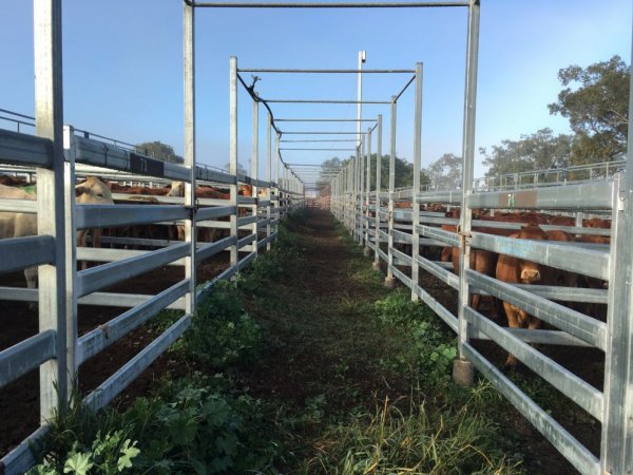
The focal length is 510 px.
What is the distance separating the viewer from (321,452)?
2.70 meters

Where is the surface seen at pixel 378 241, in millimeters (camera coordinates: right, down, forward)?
(1194, 71, 9953)

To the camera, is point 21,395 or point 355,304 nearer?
point 21,395

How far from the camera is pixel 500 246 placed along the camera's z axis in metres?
3.30

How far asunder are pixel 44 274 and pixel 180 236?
23.8 ft

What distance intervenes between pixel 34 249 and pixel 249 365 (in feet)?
7.96

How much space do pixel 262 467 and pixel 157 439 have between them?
0.55 metres

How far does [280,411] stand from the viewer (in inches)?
125

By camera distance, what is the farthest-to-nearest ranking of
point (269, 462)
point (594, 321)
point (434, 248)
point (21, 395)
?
point (434, 248)
point (21, 395)
point (269, 462)
point (594, 321)

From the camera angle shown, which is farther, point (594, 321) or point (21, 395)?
point (21, 395)

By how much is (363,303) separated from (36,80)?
17.4 ft

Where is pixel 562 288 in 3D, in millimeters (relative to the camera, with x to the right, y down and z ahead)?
(1665, 346, 3477)

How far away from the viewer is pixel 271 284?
788 cm

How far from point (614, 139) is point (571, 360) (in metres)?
23.7

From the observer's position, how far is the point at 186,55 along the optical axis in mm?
4711

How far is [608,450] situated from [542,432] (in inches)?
24.6

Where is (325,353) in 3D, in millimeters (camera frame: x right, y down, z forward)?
(81, 1037, 4617)

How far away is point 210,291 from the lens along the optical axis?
5188 mm

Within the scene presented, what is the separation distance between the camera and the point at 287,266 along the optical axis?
10.1 m

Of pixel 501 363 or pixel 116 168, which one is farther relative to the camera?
pixel 501 363

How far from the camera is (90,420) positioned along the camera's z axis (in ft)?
7.34

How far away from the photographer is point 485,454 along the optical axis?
268 cm

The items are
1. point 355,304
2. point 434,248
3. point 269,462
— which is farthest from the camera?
point 434,248
